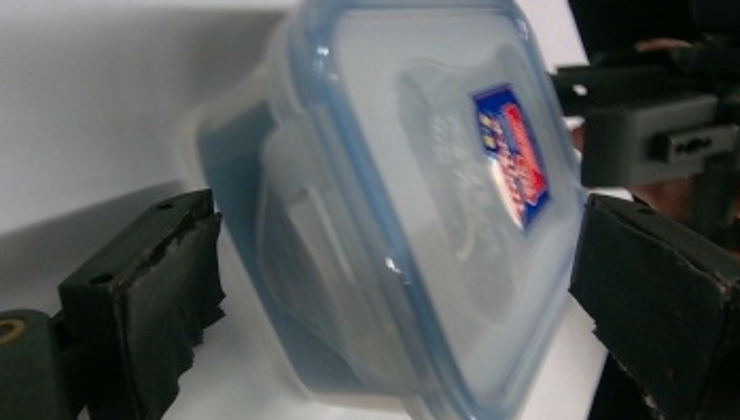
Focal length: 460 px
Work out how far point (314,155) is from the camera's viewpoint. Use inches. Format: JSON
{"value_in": 2.9}
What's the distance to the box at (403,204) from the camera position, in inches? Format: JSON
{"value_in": 3.2}
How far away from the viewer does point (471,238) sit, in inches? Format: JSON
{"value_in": 3.8}
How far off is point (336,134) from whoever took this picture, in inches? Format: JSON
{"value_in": 2.9}
